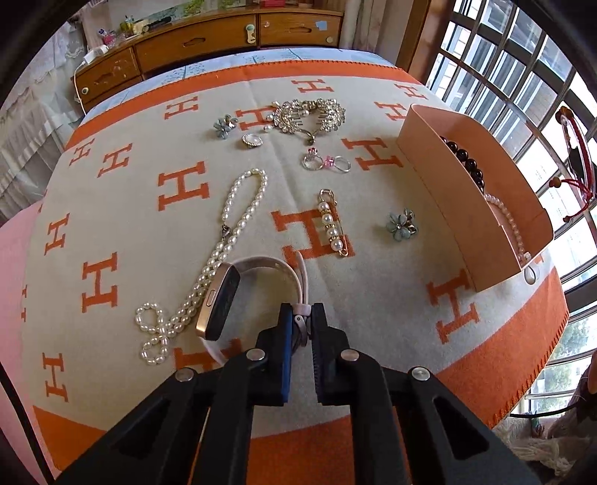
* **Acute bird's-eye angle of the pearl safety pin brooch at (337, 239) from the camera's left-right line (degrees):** 83
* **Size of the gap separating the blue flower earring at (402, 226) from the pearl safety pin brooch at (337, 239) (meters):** 0.033
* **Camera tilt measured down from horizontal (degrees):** 64
